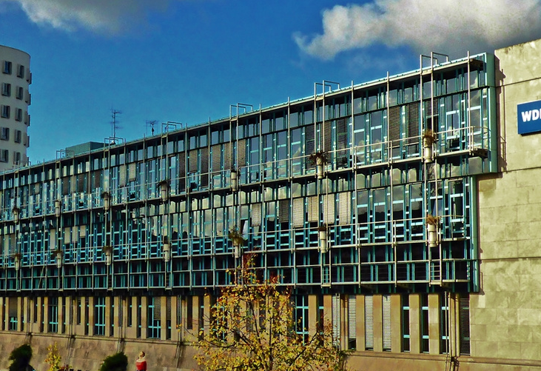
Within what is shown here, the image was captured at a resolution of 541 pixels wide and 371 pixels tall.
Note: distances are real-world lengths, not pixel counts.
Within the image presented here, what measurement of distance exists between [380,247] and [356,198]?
3.62m

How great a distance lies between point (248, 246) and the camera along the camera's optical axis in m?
55.9

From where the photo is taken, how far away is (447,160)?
4432cm

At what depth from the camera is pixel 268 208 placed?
55265 mm

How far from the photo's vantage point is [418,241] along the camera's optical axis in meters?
45.0

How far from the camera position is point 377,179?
4800 cm

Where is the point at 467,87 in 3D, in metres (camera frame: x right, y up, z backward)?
(10.66, 5.22, -43.96)

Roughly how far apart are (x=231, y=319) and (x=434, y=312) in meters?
23.8

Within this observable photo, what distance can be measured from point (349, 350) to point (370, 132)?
13.4 m

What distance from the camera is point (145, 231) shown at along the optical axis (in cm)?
6666

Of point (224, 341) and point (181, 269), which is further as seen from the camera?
point (181, 269)

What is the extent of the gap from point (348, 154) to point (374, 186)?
3.11 meters

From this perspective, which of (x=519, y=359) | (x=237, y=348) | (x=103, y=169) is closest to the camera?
(x=237, y=348)

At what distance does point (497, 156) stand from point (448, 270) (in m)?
6.70

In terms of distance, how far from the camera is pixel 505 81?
4253 centimetres

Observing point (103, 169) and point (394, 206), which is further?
point (103, 169)

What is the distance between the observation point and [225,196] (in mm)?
58903

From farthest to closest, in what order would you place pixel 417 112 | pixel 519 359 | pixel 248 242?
pixel 248 242, pixel 417 112, pixel 519 359

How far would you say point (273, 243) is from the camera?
54505 millimetres

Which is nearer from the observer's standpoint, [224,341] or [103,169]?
[224,341]

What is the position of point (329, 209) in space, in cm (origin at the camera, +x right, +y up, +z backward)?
(378, -156, -5080)

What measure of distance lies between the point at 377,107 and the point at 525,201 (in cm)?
1171

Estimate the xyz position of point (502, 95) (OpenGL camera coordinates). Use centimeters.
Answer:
(1219, 467, -4258)
